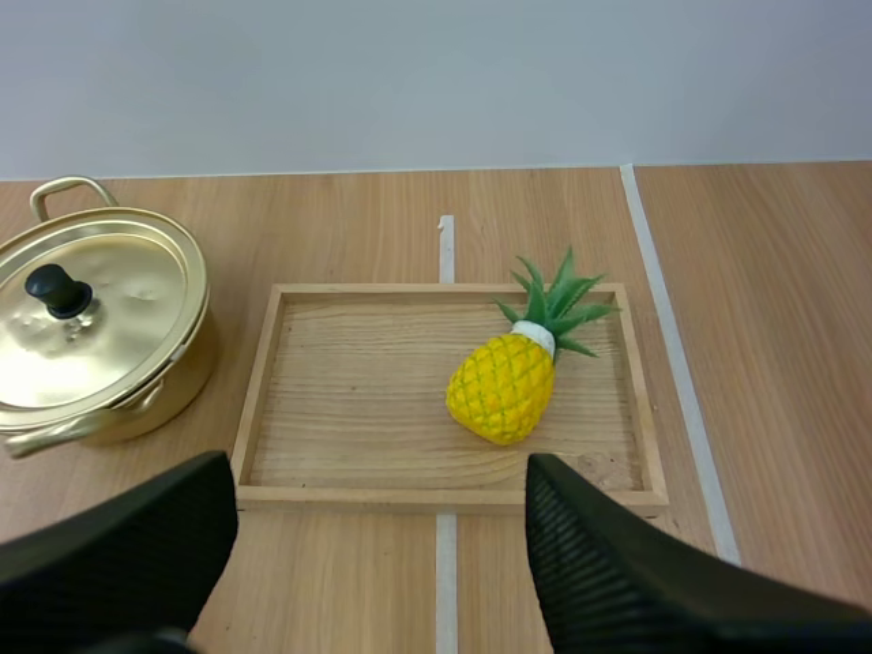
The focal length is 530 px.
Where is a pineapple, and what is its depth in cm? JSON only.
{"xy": [500, 388], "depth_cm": 29.9}
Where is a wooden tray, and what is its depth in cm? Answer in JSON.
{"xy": [346, 428], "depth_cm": 35.0}
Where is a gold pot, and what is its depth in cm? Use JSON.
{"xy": [111, 344], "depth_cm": 31.8}
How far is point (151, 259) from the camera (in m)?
0.356
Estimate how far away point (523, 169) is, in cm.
48.5
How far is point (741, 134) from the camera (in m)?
0.452
